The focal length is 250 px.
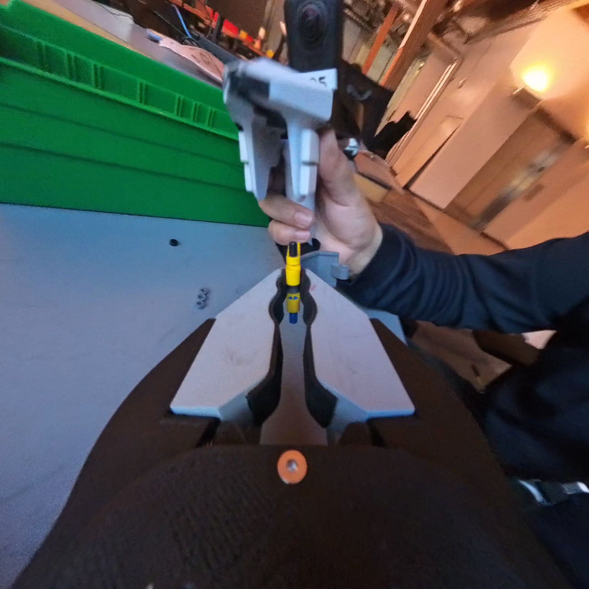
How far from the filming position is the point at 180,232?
0.879 feet

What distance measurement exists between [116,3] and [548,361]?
3527 mm

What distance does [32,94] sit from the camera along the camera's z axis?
15.8 cm

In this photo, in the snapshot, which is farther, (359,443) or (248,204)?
(248,204)

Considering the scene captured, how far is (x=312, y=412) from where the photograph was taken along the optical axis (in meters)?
0.078

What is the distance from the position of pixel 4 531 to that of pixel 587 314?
1.520ft

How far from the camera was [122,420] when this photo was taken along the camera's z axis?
62 millimetres

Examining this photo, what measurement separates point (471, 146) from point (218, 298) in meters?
6.311

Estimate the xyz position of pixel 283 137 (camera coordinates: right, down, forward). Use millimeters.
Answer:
(-8, -116, 183)

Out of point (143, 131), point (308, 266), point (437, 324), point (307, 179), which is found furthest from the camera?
point (437, 324)

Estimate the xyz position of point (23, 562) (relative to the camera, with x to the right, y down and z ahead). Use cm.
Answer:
(-10.4, 10.2, 9.5)

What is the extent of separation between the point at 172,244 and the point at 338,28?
22.3cm

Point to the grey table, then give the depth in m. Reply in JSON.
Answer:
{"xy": [79, 318], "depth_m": 0.163}

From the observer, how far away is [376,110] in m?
1.521

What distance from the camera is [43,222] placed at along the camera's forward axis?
0.202m

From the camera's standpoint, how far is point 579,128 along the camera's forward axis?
422.4 centimetres

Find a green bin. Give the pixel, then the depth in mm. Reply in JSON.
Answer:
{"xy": [105, 133], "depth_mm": 190}

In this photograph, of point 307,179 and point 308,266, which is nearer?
point 307,179

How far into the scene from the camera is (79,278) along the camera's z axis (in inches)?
7.19
